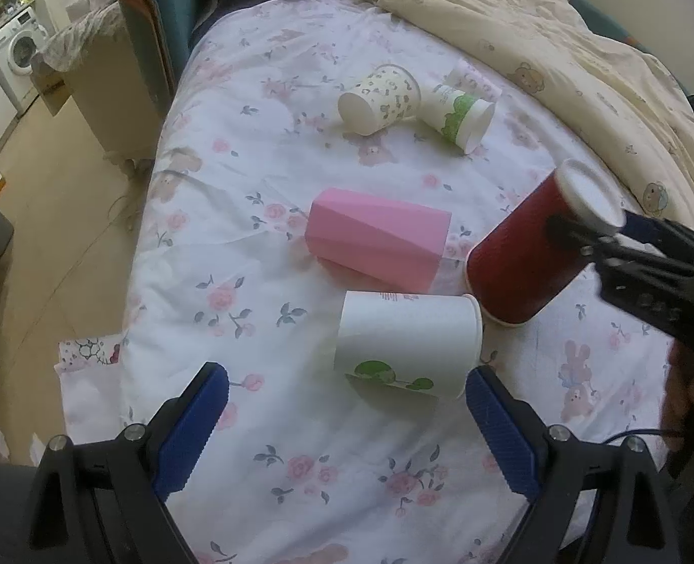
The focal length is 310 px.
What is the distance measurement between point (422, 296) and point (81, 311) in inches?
37.00

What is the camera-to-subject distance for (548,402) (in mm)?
217

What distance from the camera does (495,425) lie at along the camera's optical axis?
86 mm

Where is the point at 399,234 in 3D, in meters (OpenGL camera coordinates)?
(0.034, 0.031, -0.199)

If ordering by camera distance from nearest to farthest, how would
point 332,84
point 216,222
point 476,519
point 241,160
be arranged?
point 476,519, point 216,222, point 241,160, point 332,84

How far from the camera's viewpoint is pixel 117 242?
0.74 m

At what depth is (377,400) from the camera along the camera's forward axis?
8.10 inches

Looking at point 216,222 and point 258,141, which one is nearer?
point 216,222

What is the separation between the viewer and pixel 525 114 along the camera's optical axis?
36.8 centimetres

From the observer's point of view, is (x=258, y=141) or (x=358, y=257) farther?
(x=258, y=141)

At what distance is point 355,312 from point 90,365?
1.964ft

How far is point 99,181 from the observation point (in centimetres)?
81.8

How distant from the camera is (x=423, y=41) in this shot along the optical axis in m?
0.43

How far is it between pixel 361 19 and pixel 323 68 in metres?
0.24

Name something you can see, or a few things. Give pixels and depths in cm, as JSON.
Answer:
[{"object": "floral bedsheet", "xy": [293, 170], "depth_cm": 28.0}, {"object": "white paper cup", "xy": [407, 349], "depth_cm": 17.1}, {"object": "inverted red cup", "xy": [528, 260], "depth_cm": 18.7}]

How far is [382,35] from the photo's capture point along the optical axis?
0.41 meters

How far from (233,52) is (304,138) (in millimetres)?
215

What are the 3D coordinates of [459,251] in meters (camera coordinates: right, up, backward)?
(0.102, 0.028, -0.268)
